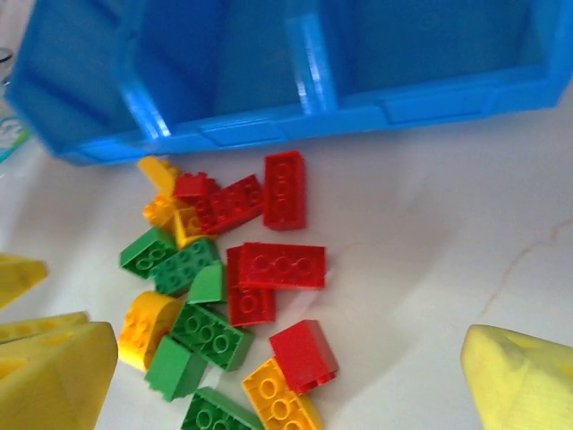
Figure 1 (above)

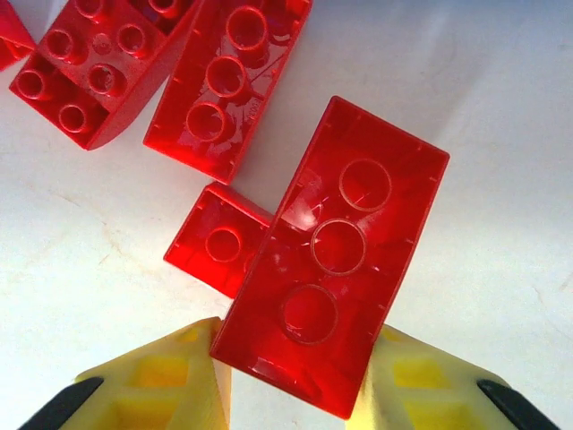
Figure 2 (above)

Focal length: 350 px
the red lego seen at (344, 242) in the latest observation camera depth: 8.0 centimetres
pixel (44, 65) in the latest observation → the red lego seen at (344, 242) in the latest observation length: 11.2 centimetres
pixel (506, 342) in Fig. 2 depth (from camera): 15.7 centimetres
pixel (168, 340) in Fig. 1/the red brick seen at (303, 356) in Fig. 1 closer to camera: the red brick seen at (303, 356) in Fig. 1
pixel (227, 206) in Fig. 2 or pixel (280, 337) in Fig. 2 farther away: pixel (227, 206) in Fig. 2
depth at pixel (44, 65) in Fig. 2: 11.3 centimetres
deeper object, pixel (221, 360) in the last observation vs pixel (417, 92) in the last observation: pixel (417, 92) in the last observation
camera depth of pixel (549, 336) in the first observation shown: 21.8 centimetres
